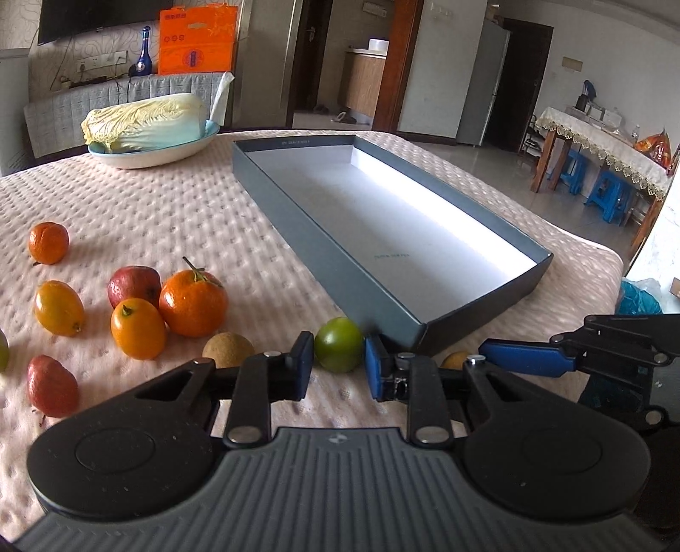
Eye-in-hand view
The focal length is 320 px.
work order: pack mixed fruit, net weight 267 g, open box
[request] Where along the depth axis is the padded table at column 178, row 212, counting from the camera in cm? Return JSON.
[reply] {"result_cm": 27.1}
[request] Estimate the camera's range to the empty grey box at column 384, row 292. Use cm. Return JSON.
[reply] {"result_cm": 15.5}
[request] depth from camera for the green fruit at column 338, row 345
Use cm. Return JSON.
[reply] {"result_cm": 14.7}
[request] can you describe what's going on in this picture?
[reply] a black two-jawed gripper is reaching over a quilted tabletop, with a round green fruit between its jaws. more fruit is scattered to the left, an open box sits nearby, and a cabbage rests on a plate further back. behind it all is a home interior with doorways, a fridge and another table with blue stools.
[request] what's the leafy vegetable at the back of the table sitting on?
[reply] a pale oval plate
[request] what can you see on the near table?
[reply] assorted fruit, an open box, and a cabbage on a plate
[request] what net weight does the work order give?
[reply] 267 g
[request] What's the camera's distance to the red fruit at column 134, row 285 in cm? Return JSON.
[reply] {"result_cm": 15.5}
